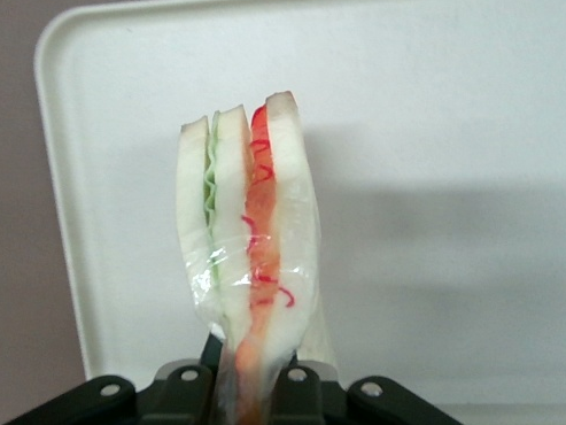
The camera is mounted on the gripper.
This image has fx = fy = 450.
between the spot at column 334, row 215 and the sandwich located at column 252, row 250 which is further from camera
the spot at column 334, row 215
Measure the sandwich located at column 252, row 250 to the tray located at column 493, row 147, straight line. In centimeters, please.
about 17.1 centimeters
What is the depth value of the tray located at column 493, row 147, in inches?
about 9.6 inches
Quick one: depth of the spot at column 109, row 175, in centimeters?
about 27.2 centimeters
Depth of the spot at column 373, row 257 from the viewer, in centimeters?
about 26.5 centimeters
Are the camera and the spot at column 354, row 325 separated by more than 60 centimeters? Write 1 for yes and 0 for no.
0
